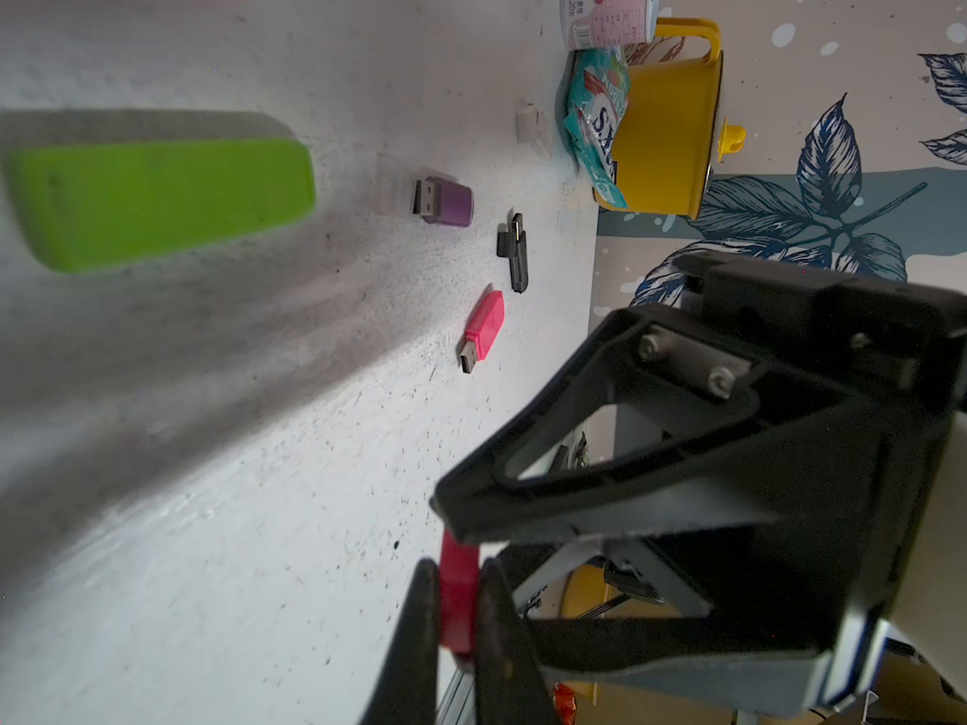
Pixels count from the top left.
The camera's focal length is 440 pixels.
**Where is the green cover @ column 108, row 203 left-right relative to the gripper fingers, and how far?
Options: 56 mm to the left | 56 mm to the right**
56 mm to the left

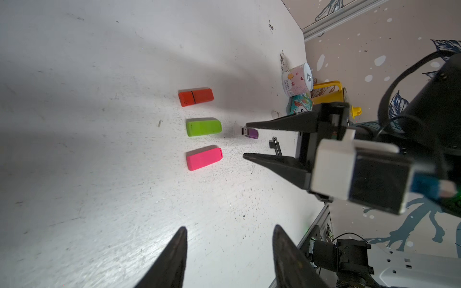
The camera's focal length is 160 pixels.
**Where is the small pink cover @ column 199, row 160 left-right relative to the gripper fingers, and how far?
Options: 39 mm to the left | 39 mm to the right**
39 mm to the left

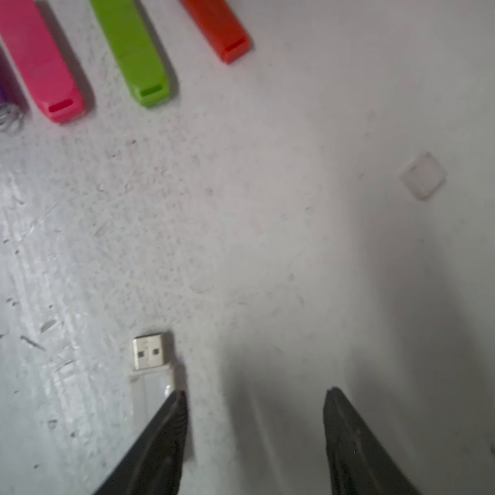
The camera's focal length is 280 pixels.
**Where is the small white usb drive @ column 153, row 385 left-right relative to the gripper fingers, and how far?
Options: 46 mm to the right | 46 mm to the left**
46 mm to the left

